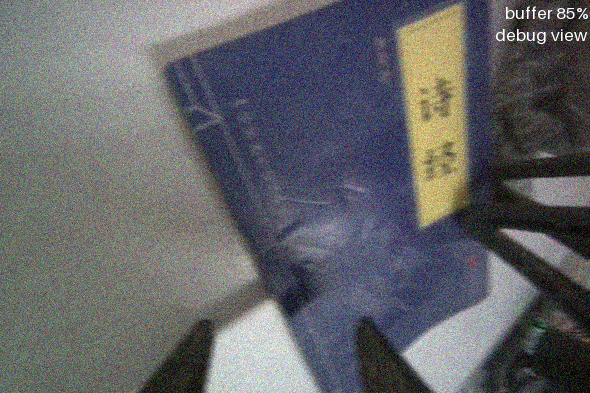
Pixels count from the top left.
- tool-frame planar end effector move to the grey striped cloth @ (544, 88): Right 191 mm / up 81 mm
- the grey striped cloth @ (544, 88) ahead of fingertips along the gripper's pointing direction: 122 mm
